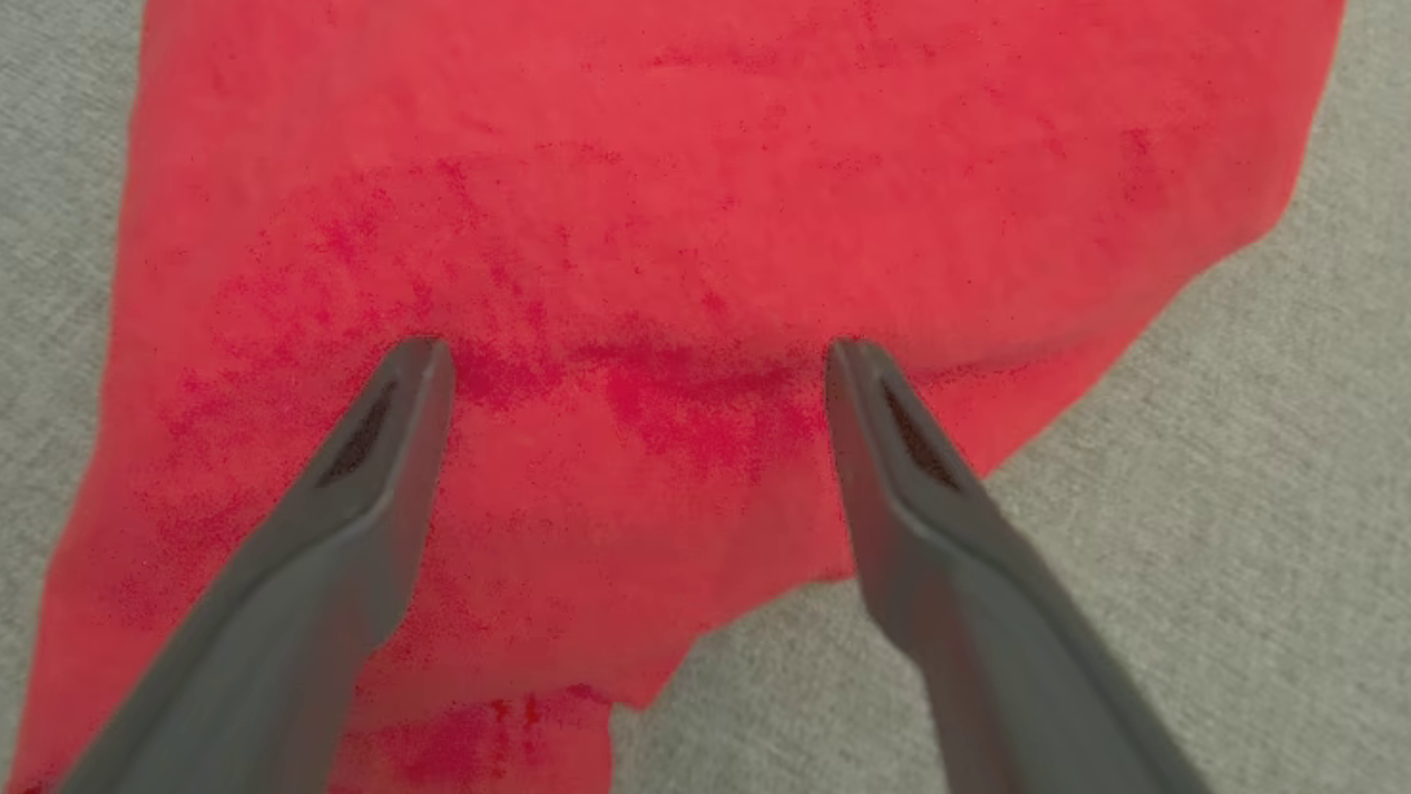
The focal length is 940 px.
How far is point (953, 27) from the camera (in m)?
0.12
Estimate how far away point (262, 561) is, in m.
0.07
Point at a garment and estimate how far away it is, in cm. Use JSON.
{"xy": [704, 66], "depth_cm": 11.3}
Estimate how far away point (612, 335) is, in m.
0.10
